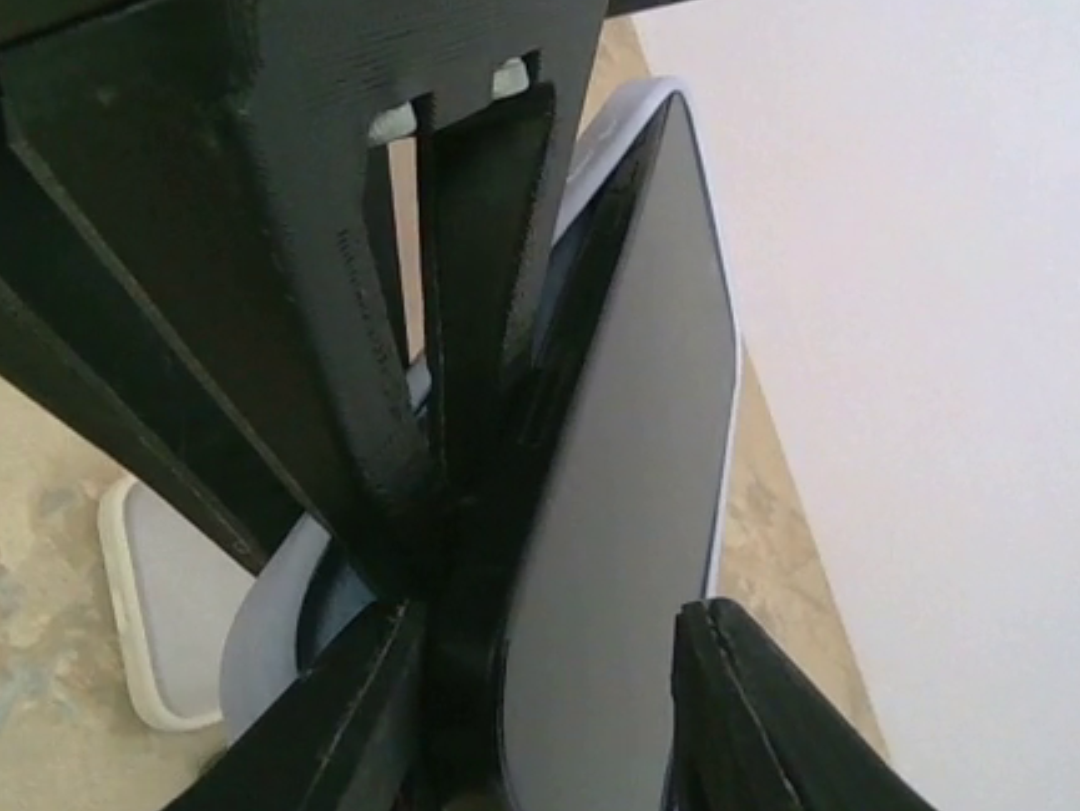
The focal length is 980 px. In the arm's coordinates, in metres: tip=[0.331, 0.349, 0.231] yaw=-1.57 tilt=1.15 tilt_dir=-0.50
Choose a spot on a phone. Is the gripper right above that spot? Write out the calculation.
Phone: pixel (622, 472)
Spot straight below the gripper: (541, 655)
Offset right in the image ≈ 0.024 m
Offset up in the image ≈ 0.027 m
Image right, in the arm's axes = (cos(yaw), sin(yaw)) = (cos(-1.57), sin(-1.57)) = (0.001, -1.000)
Image up, in the arm's axes = (-sin(yaw), cos(yaw)) = (1.000, 0.001)
Move = offset right * image right + offset up * image up = 0.024 * (0.001, -1.000) + 0.027 * (1.000, 0.001) = (0.027, -0.024) m
Goal = tip + move = (0.331, 0.349) + (0.027, -0.024) = (0.358, 0.325) m
Length of the move = sqrt(0.027^2 + (-0.024)^2) = 0.036 m
Lined up (within 0.02 m)? 0.036 >= 0.02, so no
